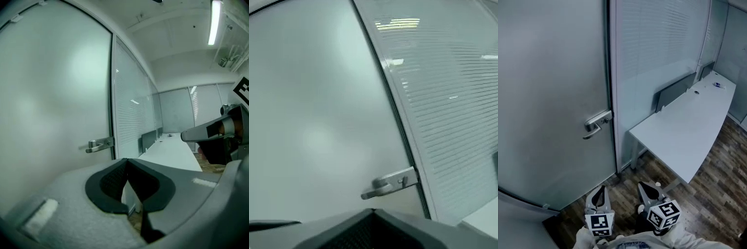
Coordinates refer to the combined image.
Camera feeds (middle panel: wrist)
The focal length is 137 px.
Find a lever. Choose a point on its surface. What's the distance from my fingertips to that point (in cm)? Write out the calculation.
Where the fingertips would meet: pixel (365, 207), depth ≈ 10.7 cm
Lever: pixel (391, 182), depth ≈ 50.1 cm
Forward = object depth − fingertip depth = 50.1 − 10.7 = 39.4 cm
Right of the fingertips ≈ 7.3 cm
Down from the fingertips ≈ 9.6 cm
Total distance = √(forward² + right² + down²) = √(39.4² + 7.3² + 9.6²) = 41.2 cm
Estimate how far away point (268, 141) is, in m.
0.495
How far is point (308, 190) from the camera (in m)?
0.486
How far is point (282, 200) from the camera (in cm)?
47.2
